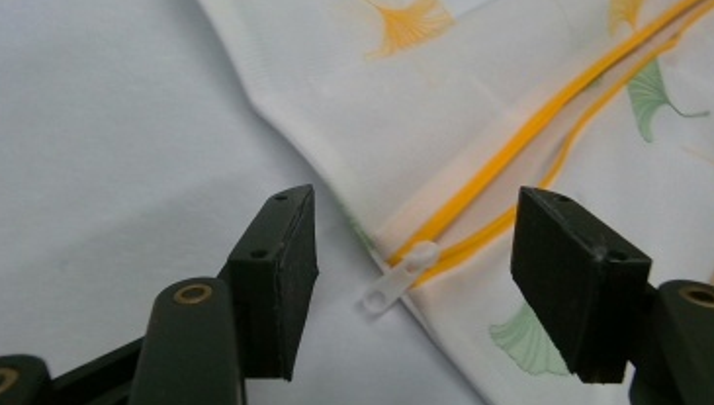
> depth of the spot at 358,53
(Unit: mm)
160
> depth of the spot at 2,282
(Unit: mm)
109
> depth of the spot at 329,231
(Unit: mm)
136
> depth of the spot at 353,312
(Unit: mm)
130
> depth of the spot at 61,180
(Unit: mm)
119
> depth of the spot at 132,249
(Unit: mm)
118
> Find the distance between the spot at 2,282 and the spot at 61,180. (Unit: mm)
29
